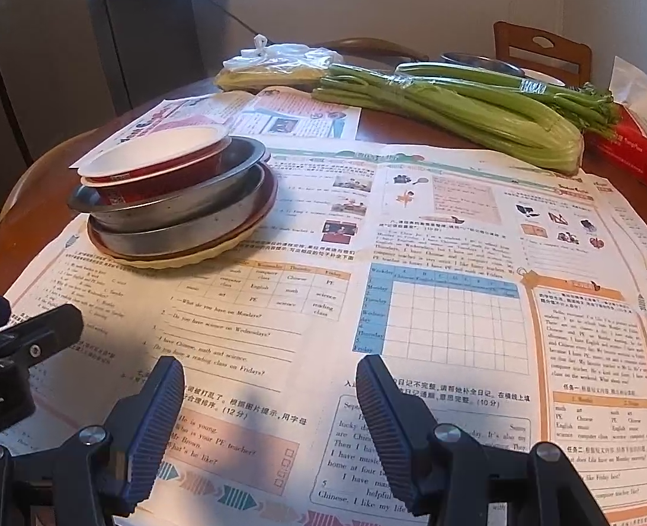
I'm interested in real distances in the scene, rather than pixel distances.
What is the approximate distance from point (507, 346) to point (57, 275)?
336 mm

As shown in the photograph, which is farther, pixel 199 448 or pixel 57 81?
pixel 57 81

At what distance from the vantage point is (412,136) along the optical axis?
0.42m

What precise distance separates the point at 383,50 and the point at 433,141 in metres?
1.02

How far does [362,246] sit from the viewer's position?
26.3cm

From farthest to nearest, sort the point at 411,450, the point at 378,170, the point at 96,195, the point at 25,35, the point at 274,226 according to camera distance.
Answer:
1. the point at 25,35
2. the point at 378,170
3. the point at 274,226
4. the point at 96,195
5. the point at 411,450

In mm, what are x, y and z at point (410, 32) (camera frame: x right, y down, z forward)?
(368, -887, 1185)

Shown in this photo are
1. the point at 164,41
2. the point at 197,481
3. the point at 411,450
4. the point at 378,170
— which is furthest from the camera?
the point at 164,41

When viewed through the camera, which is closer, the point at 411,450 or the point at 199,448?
the point at 411,450

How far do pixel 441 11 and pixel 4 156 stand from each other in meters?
1.77

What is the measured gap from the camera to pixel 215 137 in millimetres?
210

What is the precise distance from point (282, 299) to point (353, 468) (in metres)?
0.11

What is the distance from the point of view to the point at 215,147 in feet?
0.68

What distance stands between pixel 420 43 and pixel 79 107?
1.23 meters

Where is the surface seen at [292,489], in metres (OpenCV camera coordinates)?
(-0.011, 0.102, 0.141)

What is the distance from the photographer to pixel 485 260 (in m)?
0.25

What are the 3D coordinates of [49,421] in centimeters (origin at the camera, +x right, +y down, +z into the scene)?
(-15.6, 9.4, 15.2)

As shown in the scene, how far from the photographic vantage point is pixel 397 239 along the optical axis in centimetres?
26.7

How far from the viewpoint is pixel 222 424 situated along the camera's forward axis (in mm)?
164

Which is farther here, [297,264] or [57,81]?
[57,81]

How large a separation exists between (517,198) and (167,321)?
0.32 metres

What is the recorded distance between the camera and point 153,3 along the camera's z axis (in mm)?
862

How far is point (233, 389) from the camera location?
7.03 inches
